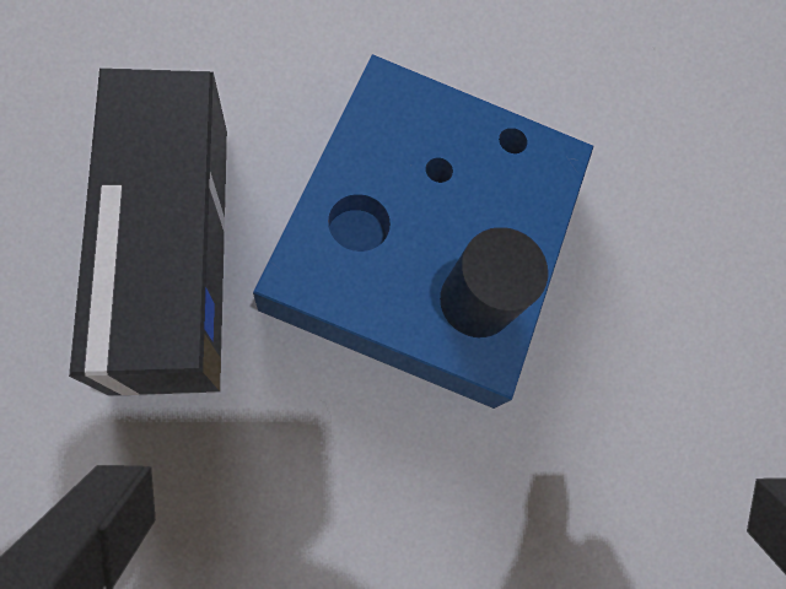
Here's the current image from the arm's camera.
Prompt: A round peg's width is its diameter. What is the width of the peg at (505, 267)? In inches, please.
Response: ~0.8 in.

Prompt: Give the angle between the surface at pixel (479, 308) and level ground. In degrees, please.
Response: ~89°.

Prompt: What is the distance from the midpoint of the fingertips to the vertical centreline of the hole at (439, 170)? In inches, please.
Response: ~3.4 in.

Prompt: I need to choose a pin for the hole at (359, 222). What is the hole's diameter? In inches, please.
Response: ~0.7 in.

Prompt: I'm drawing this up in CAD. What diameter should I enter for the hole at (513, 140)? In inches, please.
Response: ~0.3 in.

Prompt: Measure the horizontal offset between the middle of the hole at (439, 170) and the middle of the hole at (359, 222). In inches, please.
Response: ~1.1 in.

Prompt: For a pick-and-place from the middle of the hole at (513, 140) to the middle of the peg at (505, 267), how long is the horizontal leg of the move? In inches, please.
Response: ~2.0 in.

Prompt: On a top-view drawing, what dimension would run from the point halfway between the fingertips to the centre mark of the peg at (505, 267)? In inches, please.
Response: ~2.1 in.

